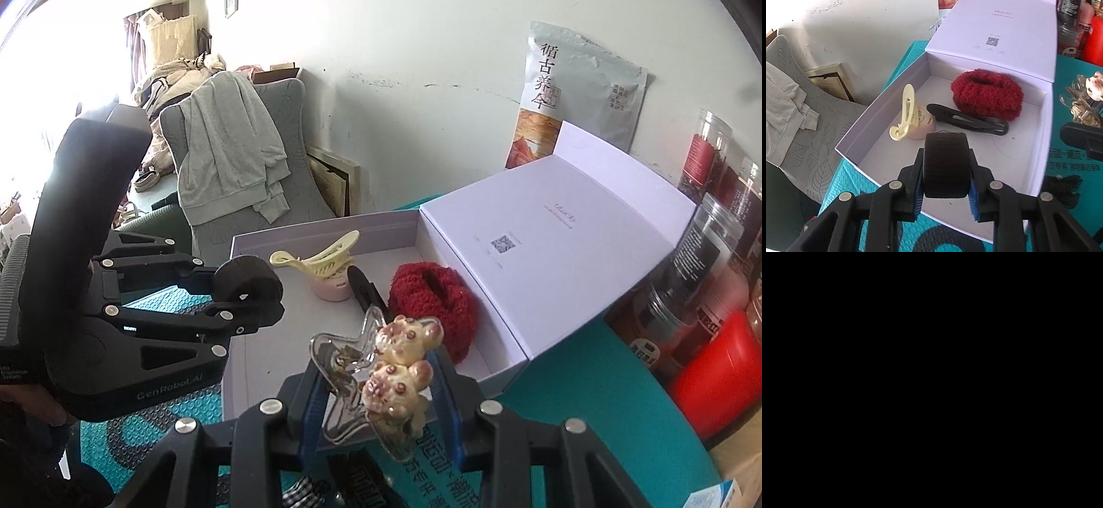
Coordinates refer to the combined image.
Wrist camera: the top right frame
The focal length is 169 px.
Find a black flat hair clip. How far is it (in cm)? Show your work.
Position in the image: (968, 120)
Edge pixels: (927, 110), (1008, 131)
Size in the image = sqrt((1008 - 927)**2 + (131 - 110)**2) = 84 px
Physical size ~ 12.6 cm
Depth = focal length * physical size / size in the image = 169 * 12.6 / 84 = 25.4 cm
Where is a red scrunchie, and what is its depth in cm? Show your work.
Position in the image: (987, 95)
Edge pixels: (950, 88), (1023, 99)
Size in the image = sqrt((1023 - 950)**2 + (99 - 88)**2) = 74 px
Physical size ~ 12.0 cm
Depth = focal length * physical size / size in the image = 169 * 12.0 / 74 = 27.4 cm
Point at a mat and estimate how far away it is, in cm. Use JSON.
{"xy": [1082, 68], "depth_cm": 30.3}
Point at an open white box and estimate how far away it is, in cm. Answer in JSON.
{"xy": [1044, 139], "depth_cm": 20.1}
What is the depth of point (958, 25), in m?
0.337
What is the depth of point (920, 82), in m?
0.347
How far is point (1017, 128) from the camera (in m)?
0.265
